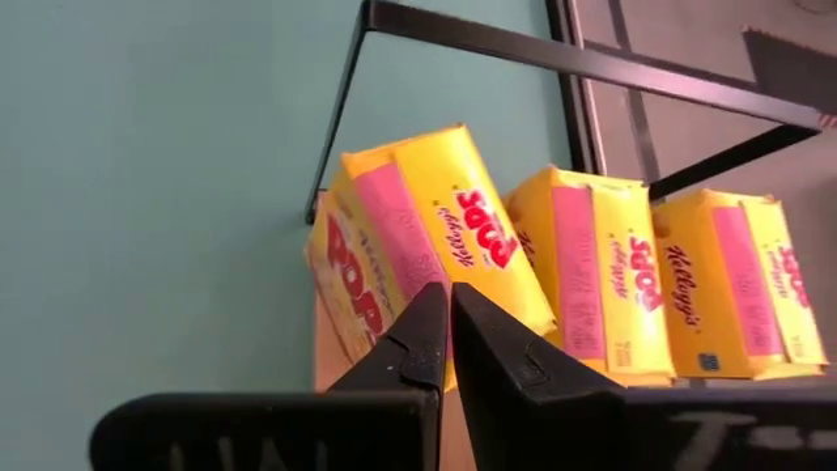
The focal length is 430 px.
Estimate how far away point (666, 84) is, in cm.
15.2
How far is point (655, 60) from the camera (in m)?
1.809
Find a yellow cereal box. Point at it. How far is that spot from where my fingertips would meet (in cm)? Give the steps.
Where the fingertips would meet: at (456, 307), depth ≈ 10.9 cm
Yellow cereal box: at (742, 326), depth ≈ 15.1 cm
Forward = object depth - fingertip depth = 15.1 - 10.9 = 4.2 cm
Right of the fingertips ≈ 10.6 cm
Down from the fingertips ≈ 1.4 cm
Straight-line distance = √(forward² + right² + down²) = √(4.2² + 10.6² + 1.4²) = 11.5 cm
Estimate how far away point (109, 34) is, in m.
0.268
